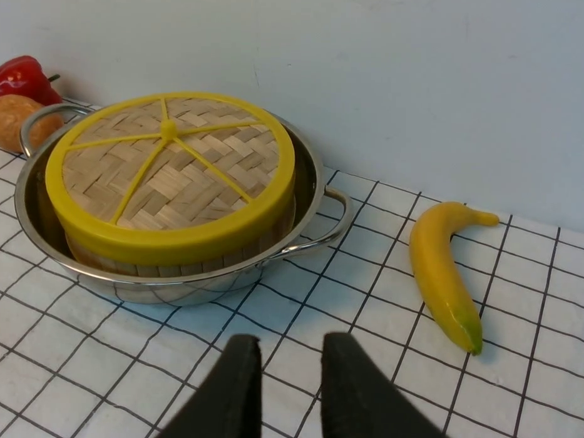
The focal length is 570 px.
From the viewpoint of this photo, point x=288, y=14 is 57.9 cm away.
Looking at point x=19, y=21 and point x=307, y=382, the one further back is point x=19, y=21.
The image puts point x=44, y=30 at a depth of 71.5 cm.
The distance separating point x=307, y=382 and point x=19, y=21 is roughly 59.2 cm.
Point x=387, y=153 is at a depth of 63.6 cm.
Point x=526, y=177 sits 58.8 cm from the camera.
Point x=387, y=153 and point x=44, y=30 sit about 45.7 cm from each other.
In this image, the depth of point x=536, y=153 is roughly 56.8 cm.
